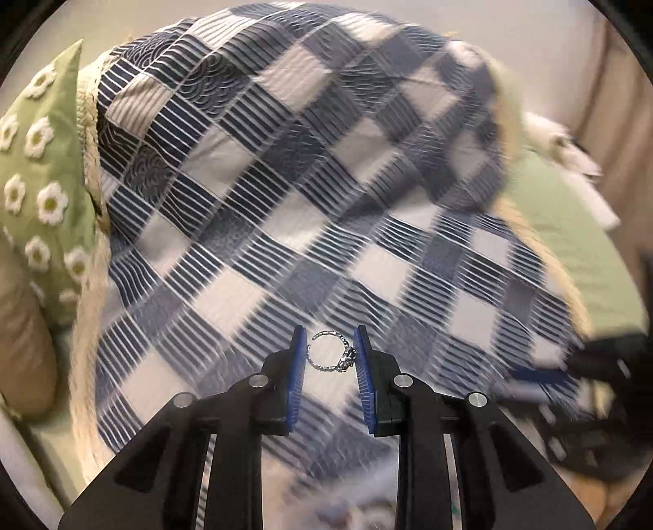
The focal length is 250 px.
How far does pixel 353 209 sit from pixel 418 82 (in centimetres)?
23.7

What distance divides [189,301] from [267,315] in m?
0.109

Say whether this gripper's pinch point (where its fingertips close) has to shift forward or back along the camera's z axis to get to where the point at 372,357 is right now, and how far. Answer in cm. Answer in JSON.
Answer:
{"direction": "back", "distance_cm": 3.6}

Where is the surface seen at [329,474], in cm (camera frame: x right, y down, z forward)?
(0.4, 19.4, 18.2)

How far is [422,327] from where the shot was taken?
287 mm

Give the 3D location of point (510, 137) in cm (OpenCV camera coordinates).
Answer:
(36.2, -26.2, 34.0)

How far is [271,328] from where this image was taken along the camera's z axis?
0.278 meters

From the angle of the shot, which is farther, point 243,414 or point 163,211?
point 163,211

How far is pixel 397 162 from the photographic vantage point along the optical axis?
0.350 meters

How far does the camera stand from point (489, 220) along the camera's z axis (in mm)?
400

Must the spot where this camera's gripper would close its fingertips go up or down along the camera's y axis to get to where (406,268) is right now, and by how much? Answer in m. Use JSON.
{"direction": "up", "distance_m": 0.038}

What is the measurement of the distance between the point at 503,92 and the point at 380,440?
61.4 centimetres

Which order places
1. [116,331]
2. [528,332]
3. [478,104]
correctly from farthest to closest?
[478,104] > [528,332] > [116,331]

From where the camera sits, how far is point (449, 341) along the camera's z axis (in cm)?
27.7

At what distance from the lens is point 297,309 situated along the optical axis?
0.295m

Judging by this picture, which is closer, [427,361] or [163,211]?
[427,361]

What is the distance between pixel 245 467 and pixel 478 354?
1.027 ft

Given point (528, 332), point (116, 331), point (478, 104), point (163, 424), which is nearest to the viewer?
point (163, 424)

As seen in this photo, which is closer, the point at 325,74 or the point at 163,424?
the point at 163,424

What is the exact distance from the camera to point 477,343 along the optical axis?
10.76 inches

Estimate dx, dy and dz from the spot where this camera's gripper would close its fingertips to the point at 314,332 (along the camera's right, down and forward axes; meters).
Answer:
(-0.012, 0.035, 0.147)

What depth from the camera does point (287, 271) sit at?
1.075ft

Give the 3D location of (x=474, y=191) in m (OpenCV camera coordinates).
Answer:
(0.283, -0.151, 0.401)

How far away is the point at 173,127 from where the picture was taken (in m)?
0.229

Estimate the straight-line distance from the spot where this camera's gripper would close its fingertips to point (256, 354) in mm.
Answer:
158

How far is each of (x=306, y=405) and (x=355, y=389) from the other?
5.3cm

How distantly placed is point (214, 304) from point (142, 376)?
134 mm
